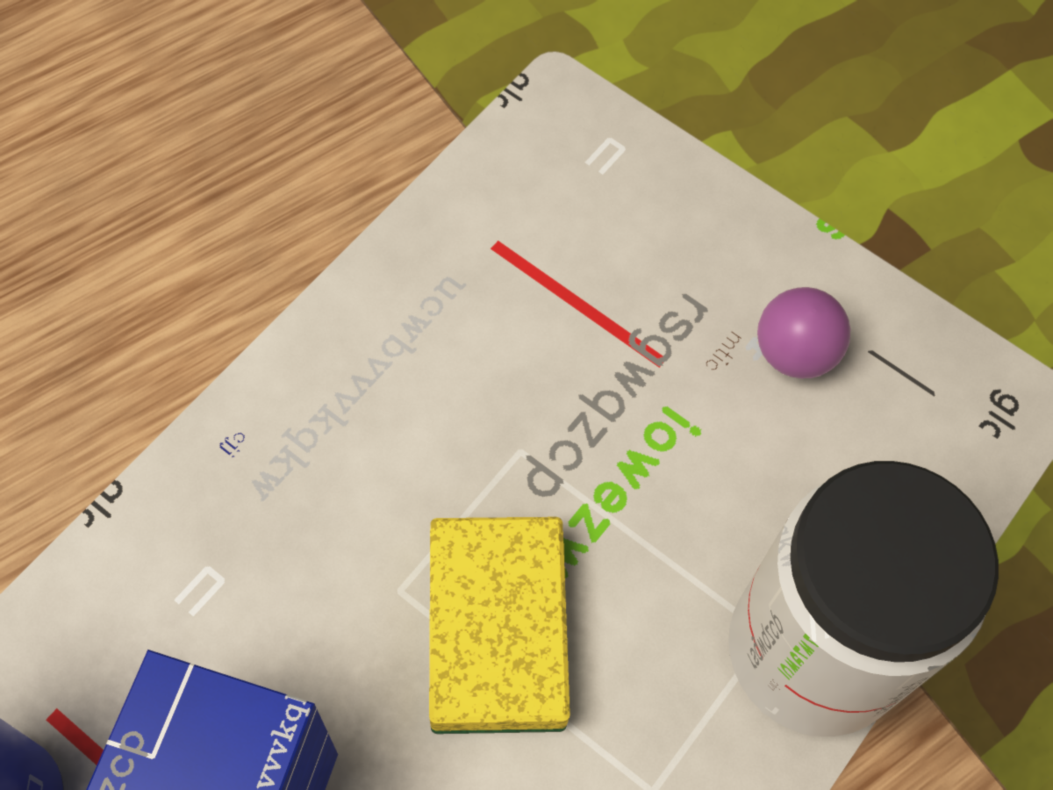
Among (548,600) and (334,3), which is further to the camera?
(334,3)

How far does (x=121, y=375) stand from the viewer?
651mm

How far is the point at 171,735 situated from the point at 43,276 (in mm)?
280

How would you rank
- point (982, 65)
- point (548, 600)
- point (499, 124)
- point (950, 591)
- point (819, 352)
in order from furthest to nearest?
point (982, 65) > point (499, 124) > point (819, 352) > point (548, 600) > point (950, 591)

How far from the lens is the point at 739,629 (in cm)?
57.6

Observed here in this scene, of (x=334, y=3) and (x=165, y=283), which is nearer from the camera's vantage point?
(x=165, y=283)

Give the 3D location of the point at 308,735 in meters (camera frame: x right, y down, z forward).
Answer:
(-0.079, 0.122, 0.499)

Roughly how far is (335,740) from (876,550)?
9.54 inches

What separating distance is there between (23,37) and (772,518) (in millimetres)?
462

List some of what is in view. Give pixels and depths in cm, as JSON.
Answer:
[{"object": "jar", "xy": [863, 598], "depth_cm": 47.8}]

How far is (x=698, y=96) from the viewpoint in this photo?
1.566 meters

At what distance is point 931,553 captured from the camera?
19.13 inches

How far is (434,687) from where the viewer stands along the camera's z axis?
568mm

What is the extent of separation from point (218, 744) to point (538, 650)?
5.75 inches

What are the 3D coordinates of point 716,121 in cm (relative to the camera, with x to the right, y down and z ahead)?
(21.3, -30.6, 155.2)

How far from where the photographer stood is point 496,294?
0.676 m

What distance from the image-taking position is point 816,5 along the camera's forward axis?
5.340 feet

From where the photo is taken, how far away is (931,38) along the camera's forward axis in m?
1.613
